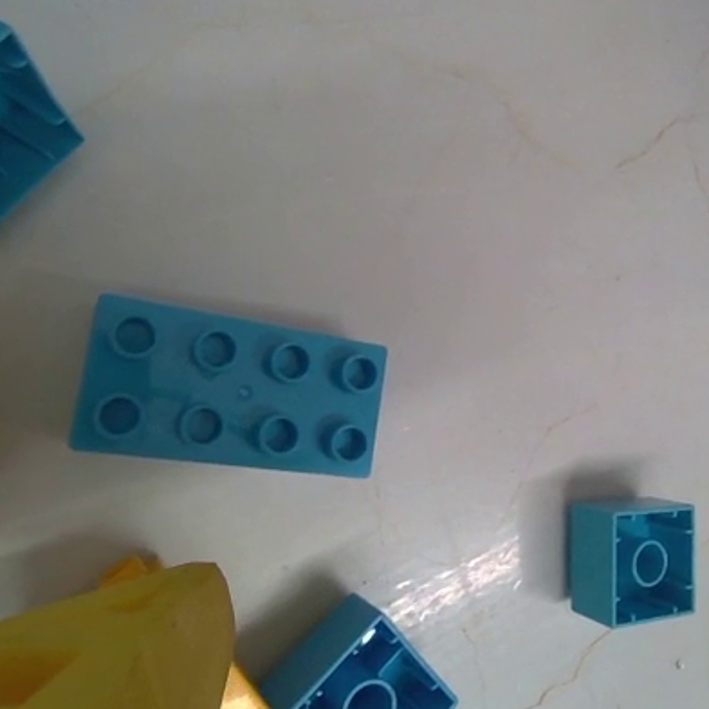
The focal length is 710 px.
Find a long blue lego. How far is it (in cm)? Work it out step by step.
Position in the image: (230, 383)
Edge pixels: (83, 370), (380, 410)
Apparent size = √((380 - 83)² + (410 - 370)²) = 300 px
Real size ≈ 6.3 cm
Depth = focal length × real size / apparent size = 710 × 6.3 / 300 = 14.9 cm
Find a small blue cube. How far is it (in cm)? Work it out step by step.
Position in the image: (632, 561)
Edge pixels: (567, 564), (695, 564)
Apparent size = 695 - 567 = 128 px
Real size ≈ 3.8 cm
Depth = focal length × real size / apparent size = 710 × 3.8 / 128 = 21.1 cm
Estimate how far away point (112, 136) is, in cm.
16.1
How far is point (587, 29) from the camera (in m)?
0.23
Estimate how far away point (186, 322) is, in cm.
14.8
